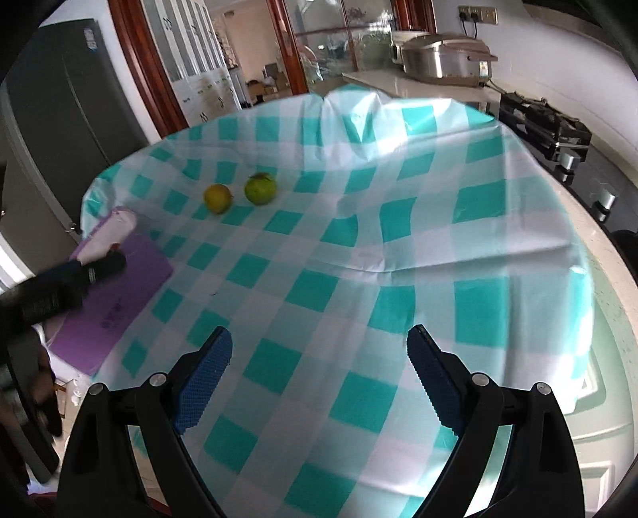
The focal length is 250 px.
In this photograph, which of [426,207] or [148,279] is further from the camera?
[148,279]

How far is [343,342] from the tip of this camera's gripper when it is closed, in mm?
148

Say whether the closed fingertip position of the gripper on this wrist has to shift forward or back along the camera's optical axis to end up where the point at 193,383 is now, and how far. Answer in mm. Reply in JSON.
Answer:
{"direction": "back", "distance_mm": 58}

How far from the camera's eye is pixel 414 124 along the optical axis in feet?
1.118

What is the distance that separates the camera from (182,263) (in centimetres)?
40.9

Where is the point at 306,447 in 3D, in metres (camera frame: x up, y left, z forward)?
(-0.185, 0.014, 0.196)

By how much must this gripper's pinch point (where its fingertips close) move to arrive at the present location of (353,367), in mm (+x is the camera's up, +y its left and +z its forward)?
(-74, -34, 115)

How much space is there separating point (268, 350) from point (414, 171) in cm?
31.0

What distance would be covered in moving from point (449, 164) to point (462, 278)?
168mm

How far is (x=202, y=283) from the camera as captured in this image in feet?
1.199

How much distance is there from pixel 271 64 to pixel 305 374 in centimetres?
625.6

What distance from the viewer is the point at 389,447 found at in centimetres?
18.2

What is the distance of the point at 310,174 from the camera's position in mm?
478

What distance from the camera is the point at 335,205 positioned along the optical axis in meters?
0.419

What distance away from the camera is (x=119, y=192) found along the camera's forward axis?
17.57 inches

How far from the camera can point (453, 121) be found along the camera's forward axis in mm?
303

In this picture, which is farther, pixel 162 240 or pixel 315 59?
pixel 315 59

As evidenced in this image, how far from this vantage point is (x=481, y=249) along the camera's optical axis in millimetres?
175

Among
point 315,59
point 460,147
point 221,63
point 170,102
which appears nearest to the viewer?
point 460,147

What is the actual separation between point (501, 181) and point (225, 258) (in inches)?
15.92

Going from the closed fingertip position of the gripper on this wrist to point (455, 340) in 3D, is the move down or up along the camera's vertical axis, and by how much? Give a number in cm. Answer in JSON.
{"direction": "down", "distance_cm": 3.3}

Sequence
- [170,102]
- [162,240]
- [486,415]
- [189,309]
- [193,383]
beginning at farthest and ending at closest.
[170,102] → [162,240] → [189,309] → [193,383] → [486,415]

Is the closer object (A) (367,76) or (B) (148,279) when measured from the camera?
(B) (148,279)

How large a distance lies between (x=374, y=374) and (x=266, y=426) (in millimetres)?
129

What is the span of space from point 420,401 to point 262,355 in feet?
0.607

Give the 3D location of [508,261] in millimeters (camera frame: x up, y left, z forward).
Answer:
(2, -144, 148)

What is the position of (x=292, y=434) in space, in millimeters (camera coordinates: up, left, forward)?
(-175, 28, 208)
